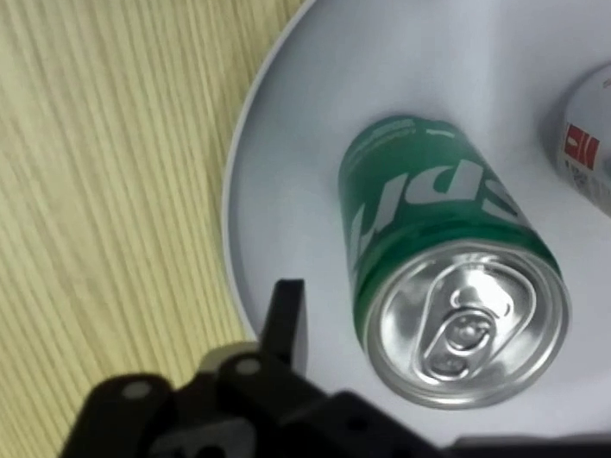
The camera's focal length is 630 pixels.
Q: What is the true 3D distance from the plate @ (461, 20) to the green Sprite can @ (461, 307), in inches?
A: around 4.7 in
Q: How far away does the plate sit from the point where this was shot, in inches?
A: around 9.0 in
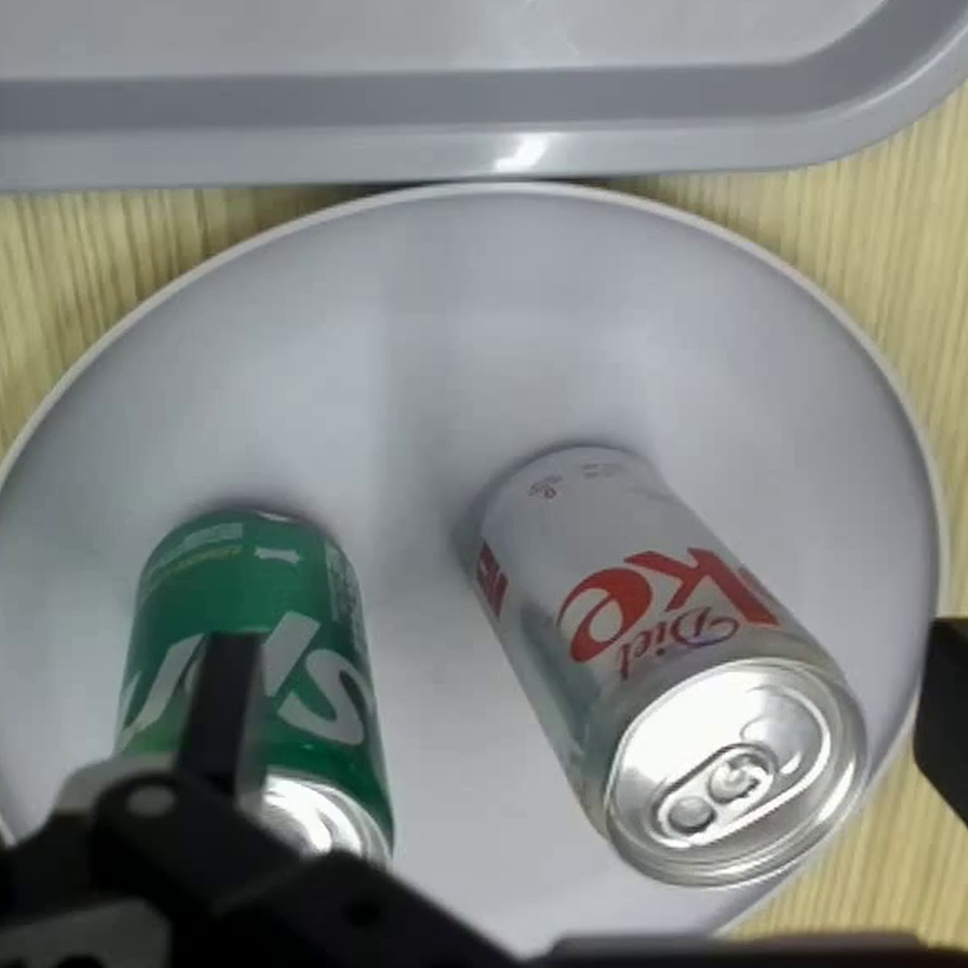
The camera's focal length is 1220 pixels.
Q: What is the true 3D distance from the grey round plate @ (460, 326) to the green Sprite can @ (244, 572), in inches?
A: around 3.1 in
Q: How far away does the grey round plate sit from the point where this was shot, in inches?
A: around 11.6 in
